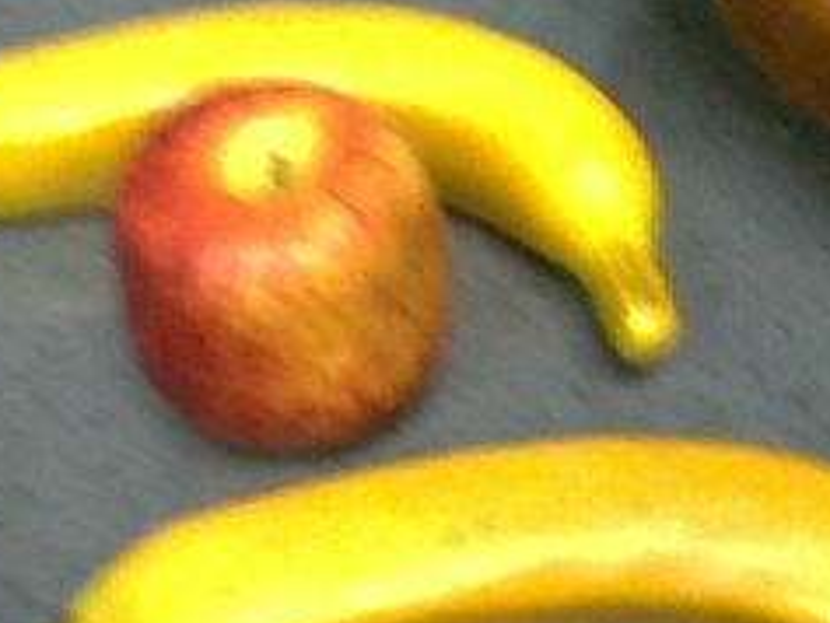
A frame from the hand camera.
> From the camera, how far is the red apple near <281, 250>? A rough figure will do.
~26 cm.
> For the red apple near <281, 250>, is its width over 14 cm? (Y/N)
N.
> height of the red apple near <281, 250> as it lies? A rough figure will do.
~6 cm.
